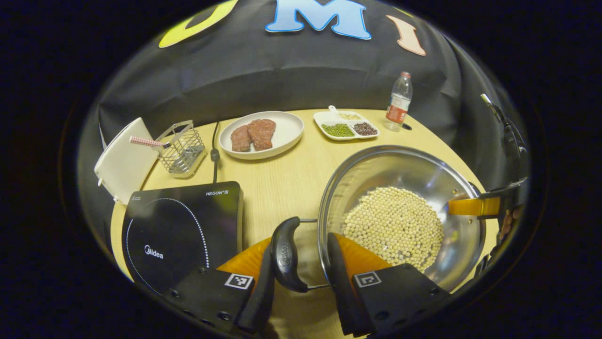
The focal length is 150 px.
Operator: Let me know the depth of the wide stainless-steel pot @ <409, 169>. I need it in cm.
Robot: Roughly 20.8 centimeters from the viewpoint.
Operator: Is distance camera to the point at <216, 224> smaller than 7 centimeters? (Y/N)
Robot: N
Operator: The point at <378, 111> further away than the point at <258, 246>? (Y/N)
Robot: Y
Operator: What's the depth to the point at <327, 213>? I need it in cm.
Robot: That's 13.6 centimeters.
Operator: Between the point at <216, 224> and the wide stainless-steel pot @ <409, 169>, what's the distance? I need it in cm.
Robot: ~29.9 centimeters
